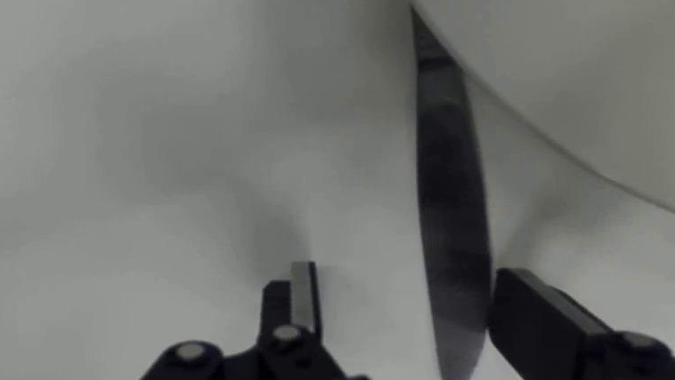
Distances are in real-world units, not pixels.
**Question:** Measure how far pixel (0, 109) and pixel (548, 367) are from each other. Round it.
**Answer:** Roughly 15 centimeters.

**Question:** how far apart pixel (318, 114) and pixel (434, 361)
Round it.
**Answer:** Roughly 8 centimeters.

**Question:** From where this photo was taken, how far away is pixel (548, 367)? Round it.
**Answer:** About 14 centimeters from the camera.

**Question:** What is the distance between the camera and pixel (0, 109)? Round it.
**Answer:** 15 centimeters.

**Question:** Camera-to-pixel (586, 137) range? Round it.
**Answer:** It's 13 centimeters away.

**Question:** Camera distance of pixel (653, 95)? Round it.
**Answer:** Maybe 13 centimeters.

